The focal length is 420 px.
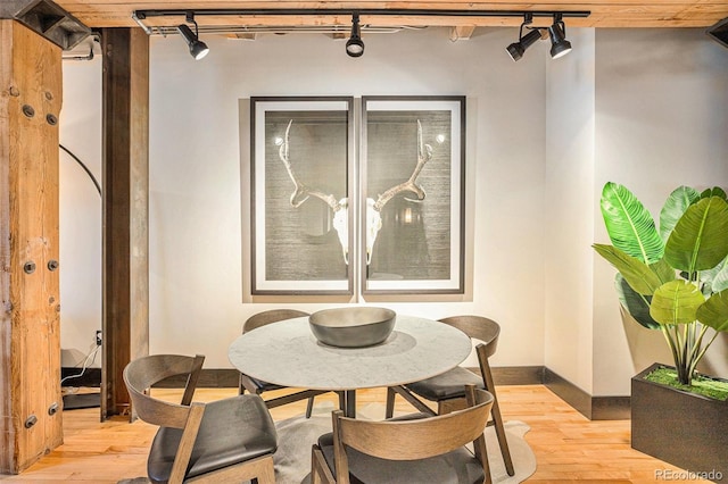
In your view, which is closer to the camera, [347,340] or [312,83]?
[347,340]

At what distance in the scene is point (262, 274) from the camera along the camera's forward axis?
127 inches

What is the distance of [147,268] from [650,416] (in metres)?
3.23

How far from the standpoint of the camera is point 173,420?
1326 mm

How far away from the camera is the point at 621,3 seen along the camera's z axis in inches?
87.4

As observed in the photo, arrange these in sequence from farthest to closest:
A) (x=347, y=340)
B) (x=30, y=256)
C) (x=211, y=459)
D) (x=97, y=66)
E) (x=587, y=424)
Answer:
(x=97, y=66), (x=587, y=424), (x=30, y=256), (x=347, y=340), (x=211, y=459)

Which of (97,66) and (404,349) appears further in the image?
(97,66)

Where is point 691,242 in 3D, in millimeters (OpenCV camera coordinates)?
(1561, 3, 1994)

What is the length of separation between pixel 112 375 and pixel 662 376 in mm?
3338

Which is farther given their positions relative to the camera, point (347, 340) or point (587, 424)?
point (587, 424)

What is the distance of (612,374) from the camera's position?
2695mm

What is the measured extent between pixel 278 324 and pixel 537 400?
1.99 m

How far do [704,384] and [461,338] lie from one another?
1.45m

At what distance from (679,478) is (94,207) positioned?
4.10 metres

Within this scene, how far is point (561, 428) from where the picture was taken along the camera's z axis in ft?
8.45

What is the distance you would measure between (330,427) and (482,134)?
2.37 meters

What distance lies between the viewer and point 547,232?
3.23 metres

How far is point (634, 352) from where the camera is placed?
8.80 feet

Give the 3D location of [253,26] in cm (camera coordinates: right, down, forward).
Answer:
(-71, -138, 267)

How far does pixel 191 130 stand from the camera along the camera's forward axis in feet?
10.5

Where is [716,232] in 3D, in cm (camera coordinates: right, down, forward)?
(165, -5, 195)

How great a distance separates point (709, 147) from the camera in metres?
2.66

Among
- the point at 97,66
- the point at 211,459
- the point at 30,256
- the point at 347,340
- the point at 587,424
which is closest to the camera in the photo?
the point at 211,459
